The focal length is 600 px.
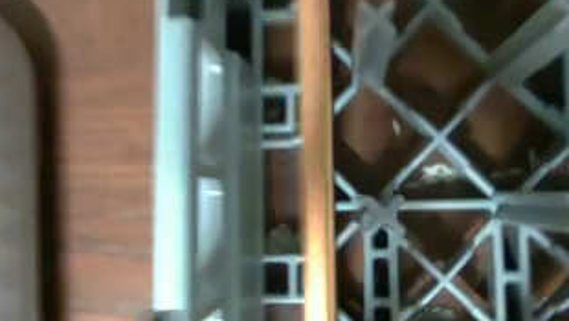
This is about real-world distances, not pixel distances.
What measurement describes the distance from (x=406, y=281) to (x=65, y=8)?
18.9 cm

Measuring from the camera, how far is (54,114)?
0.264m

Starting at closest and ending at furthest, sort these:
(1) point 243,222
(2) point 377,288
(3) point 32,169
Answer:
(1) point 243,222
(2) point 377,288
(3) point 32,169

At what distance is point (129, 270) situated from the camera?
0.841 feet

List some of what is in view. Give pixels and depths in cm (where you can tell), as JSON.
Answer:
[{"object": "grey rack", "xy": [199, 180], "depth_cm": 16.7}, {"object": "wooden chopstick", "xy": [309, 32]}]

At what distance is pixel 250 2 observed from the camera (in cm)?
22.7

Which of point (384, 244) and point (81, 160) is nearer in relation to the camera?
point (384, 244)

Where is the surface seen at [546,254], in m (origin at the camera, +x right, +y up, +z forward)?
(0.100, -0.036, 0.225)

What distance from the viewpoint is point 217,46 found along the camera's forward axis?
0.183m

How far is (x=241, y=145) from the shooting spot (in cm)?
20.8

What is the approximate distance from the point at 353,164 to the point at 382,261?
0.131ft

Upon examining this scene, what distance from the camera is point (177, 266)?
0.154m

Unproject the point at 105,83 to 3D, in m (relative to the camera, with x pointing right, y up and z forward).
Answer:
(-0.078, 0.034, 0.263)

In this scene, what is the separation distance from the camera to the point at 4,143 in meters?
0.264

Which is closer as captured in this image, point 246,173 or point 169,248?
point 169,248

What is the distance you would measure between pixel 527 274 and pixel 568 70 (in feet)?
0.275

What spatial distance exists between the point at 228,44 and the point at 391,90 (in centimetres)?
7.5

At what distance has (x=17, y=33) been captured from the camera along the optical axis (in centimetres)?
26.8
